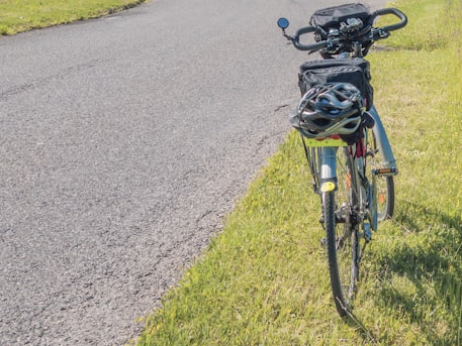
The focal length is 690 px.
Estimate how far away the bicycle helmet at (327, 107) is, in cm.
302.0
